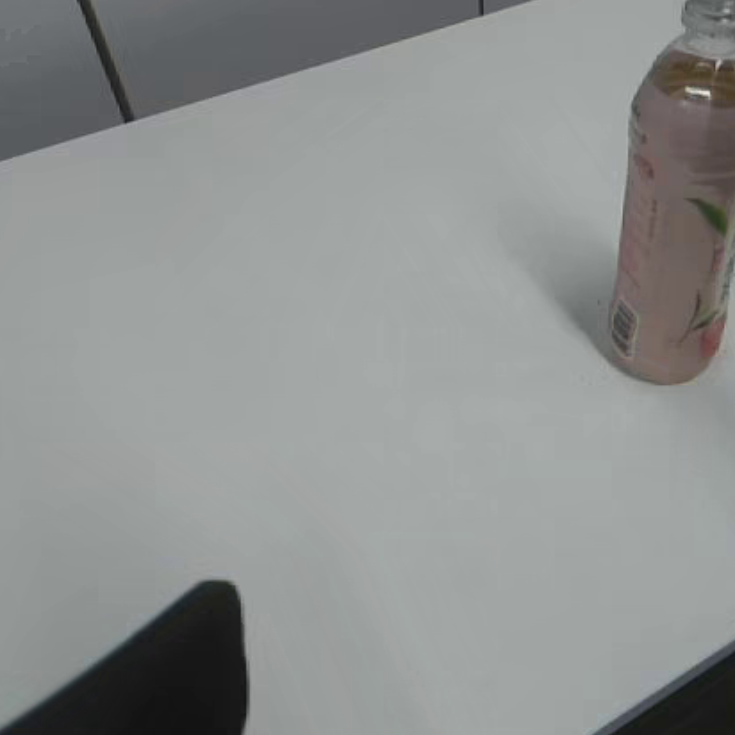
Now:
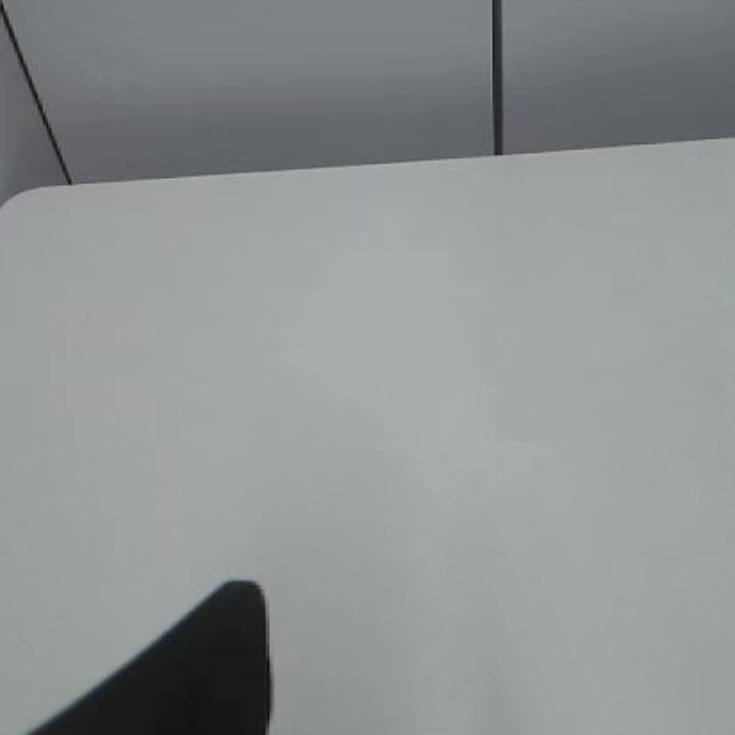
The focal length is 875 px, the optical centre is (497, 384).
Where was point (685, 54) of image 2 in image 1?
out of view
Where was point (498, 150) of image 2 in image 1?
[127, 115]
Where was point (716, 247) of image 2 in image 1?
[382, 167]
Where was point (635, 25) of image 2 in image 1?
out of view
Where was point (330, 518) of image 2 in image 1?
[49, 576]
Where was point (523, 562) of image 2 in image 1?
[279, 546]
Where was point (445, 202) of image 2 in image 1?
[77, 188]
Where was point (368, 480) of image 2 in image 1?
[81, 520]
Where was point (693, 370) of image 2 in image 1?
[394, 297]
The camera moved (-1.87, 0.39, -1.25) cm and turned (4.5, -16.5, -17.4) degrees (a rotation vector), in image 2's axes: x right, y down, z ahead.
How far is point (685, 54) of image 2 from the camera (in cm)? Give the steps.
Match in image 1: out of view, so can't triangulate
Estimated depth ≈ 78.0 cm
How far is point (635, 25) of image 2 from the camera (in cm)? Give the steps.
Match in image 1: out of view, so can't triangulate
Estimated depth ≈ 75.9 cm
